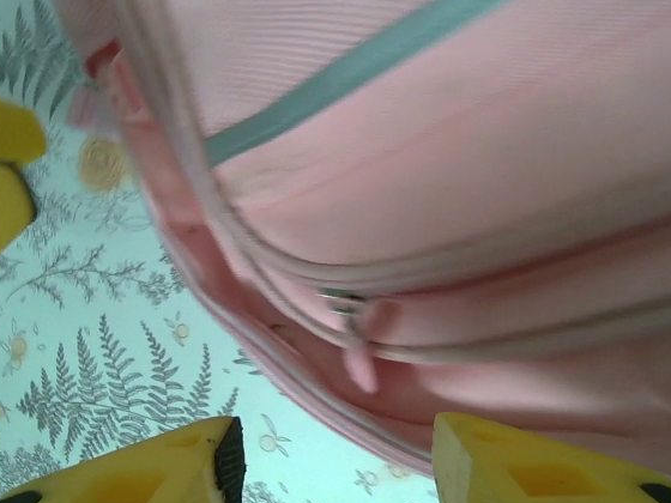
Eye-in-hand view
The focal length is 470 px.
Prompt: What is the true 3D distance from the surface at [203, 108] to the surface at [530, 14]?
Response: Around 9.7 cm, point to point.

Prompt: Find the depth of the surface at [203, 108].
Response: Depth: 15.0 cm.

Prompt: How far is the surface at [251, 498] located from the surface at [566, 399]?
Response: 16.4 cm or so.

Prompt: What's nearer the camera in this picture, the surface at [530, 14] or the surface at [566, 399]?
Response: The surface at [530, 14] is nearer.

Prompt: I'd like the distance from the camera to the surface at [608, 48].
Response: The camera is 10.1 cm from the surface at [608, 48].

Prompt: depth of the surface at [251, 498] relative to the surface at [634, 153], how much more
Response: Looks like 12.2 cm.

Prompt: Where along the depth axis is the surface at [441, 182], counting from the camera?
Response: The camera is 12.1 cm from the surface at [441, 182].

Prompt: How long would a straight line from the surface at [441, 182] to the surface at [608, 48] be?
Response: Looks like 4.6 cm.

